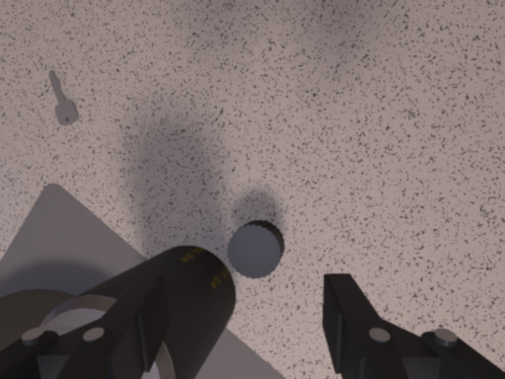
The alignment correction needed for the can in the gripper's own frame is 3.2 centimeters left and 3.5 centimeters down.
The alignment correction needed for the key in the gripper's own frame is 15.8 centimeters left and 6.9 centimeters up.
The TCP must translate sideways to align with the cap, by 0.2 centimeters right.
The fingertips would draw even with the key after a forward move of 16.4 centimeters.
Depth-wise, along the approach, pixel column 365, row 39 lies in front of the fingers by 13.3 centimeters.
